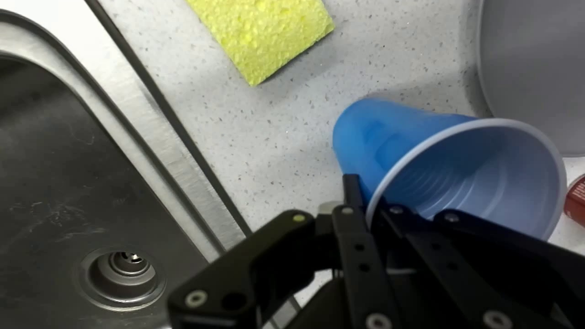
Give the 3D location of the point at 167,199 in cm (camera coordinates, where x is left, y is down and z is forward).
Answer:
(10.4, 2.8, 27.4)

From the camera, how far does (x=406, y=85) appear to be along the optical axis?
26.2 centimetres

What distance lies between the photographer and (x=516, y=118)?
28.6 cm

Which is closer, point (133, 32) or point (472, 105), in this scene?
point (133, 32)

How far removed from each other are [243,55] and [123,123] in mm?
105

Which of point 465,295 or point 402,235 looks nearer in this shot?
point 465,295

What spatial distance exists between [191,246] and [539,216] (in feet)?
0.82

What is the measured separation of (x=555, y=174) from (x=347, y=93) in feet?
0.48

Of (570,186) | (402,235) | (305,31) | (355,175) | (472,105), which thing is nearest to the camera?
(402,235)

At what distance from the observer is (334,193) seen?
29.6 cm

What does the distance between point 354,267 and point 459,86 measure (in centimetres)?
23.0

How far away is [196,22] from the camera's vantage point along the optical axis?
221 millimetres

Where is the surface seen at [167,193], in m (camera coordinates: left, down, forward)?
(0.102, 0.024, 0.271)

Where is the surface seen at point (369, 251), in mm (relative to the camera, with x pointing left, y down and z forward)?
(-22, 25, 98)

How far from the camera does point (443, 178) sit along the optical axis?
20.6cm

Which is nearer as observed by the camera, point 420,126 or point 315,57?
point 420,126

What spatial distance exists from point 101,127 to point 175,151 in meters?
0.06

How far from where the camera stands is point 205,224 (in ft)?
0.94

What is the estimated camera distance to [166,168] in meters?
0.26

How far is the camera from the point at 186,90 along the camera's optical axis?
0.786 feet

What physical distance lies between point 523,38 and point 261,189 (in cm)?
23.7

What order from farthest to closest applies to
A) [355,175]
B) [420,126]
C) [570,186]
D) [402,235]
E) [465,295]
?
[570,186]
[355,175]
[420,126]
[402,235]
[465,295]

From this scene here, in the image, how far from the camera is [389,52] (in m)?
0.25
